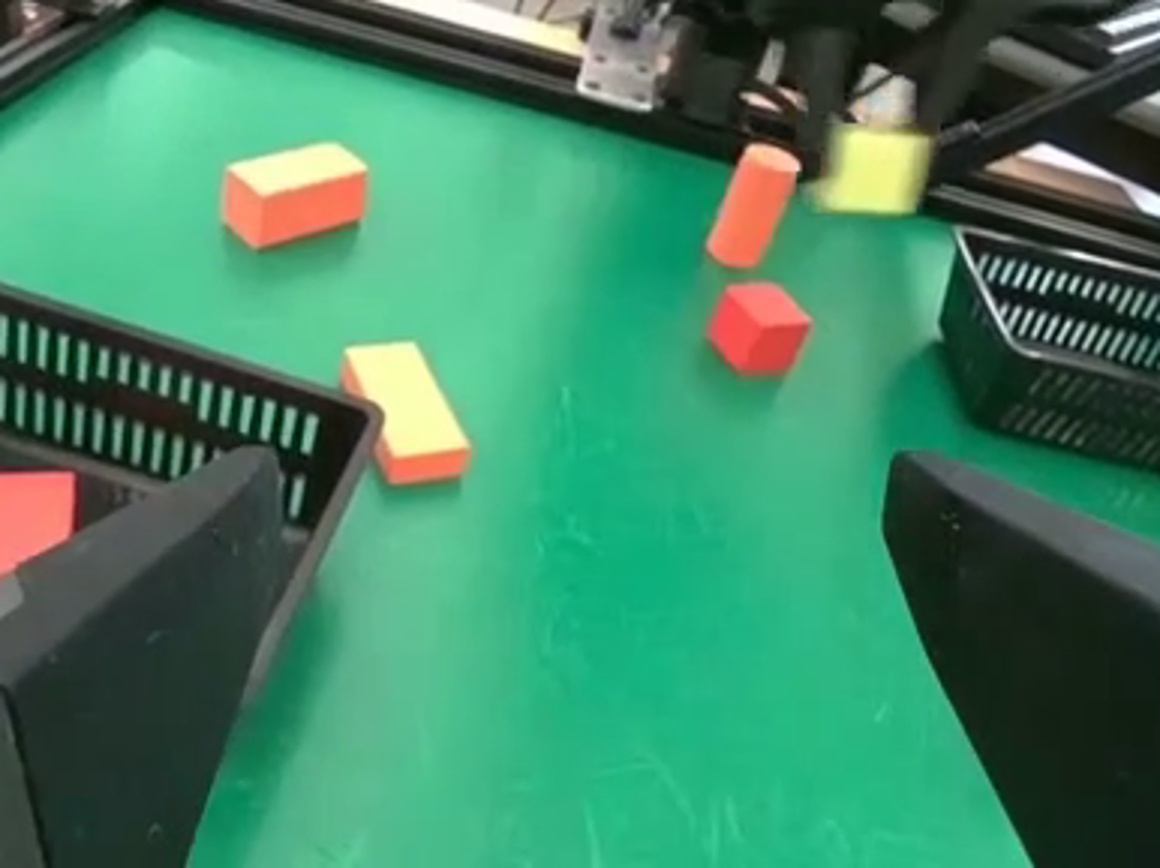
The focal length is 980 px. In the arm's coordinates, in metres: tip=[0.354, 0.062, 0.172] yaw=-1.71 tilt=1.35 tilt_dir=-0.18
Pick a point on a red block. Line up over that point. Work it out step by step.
Red block: at (758, 325)
Going straight down, the gripper lands: below the image
Offset right in the image ≈ 0.135 m
Offset up in the image ≈ 0.282 m
Image right, in the arm's axes = (cos(yaw), sin(yaw)) = (cos(-1.71), sin(-1.71)) = (-0.139, -0.990)
Image up, in the arm's axes = (-sin(yaw), cos(yaw)) = (0.990, -0.139)
Move = offset right · image right + offset up · image up = 0.135 · (-0.139, -0.990) + 0.282 · (0.990, -0.139) = (0.260, -0.173) m
Goal = tip + move = (0.354, 0.062) + (0.260, -0.173) = (0.614, -0.111) m
Distance to move = √(0.260² + (-0.173)²) = 0.312 m
Lined up before the move (within 0.02 m)? 0.312 ≥ 0.02, so no
